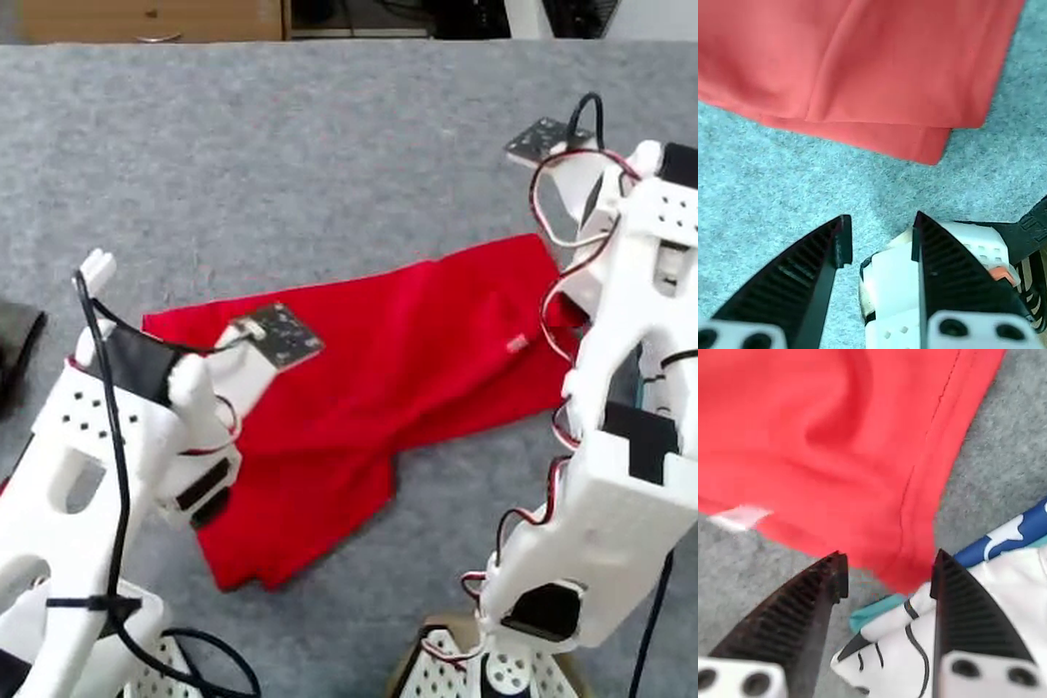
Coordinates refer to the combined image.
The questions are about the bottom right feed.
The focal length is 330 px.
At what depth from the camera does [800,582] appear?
11.5 cm

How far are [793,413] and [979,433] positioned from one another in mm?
95

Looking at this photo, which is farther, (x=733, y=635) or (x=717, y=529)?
(x=717, y=529)

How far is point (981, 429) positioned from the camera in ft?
0.564

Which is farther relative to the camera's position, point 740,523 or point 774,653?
point 740,523

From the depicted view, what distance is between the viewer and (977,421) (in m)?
0.170

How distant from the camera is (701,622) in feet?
0.754

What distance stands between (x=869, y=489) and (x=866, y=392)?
1.86 inches

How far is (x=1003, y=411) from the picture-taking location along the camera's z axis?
16.8 cm

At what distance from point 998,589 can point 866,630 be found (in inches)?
3.36

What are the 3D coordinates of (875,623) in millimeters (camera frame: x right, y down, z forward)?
(2, 61, 201)

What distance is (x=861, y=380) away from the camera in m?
0.152

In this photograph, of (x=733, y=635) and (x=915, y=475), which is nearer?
(x=733, y=635)

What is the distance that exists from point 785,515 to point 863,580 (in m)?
0.070

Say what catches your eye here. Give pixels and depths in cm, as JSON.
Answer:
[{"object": "red shirt", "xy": [786, 436], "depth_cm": 16.1}, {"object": "white shirt", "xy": [1019, 596], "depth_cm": 15.1}]

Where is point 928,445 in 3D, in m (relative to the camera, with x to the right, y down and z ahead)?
(0.028, -0.039, 0.166)

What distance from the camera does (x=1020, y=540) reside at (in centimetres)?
18.2

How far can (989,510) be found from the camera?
19.3 centimetres
